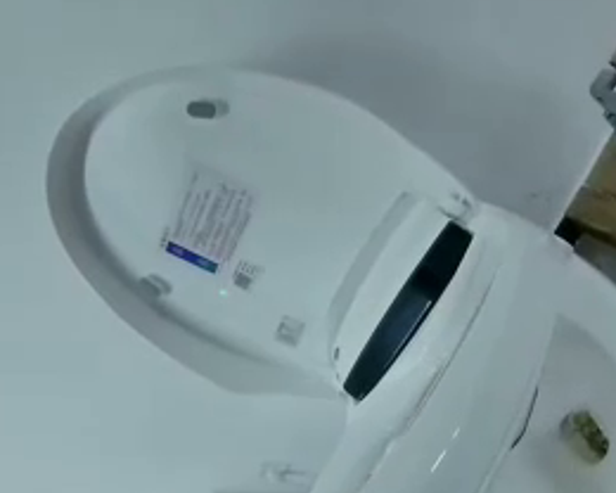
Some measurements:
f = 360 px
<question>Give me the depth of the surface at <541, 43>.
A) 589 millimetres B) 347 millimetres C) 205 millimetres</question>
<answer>A)</answer>
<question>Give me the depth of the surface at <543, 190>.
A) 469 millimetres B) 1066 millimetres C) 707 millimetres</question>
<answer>C)</answer>
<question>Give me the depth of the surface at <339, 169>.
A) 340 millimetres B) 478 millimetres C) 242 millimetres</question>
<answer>B)</answer>
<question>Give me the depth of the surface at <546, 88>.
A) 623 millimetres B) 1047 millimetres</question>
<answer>A)</answer>
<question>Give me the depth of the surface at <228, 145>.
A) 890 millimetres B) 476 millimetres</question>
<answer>B)</answer>
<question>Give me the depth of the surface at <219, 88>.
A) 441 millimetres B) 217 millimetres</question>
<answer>A)</answer>
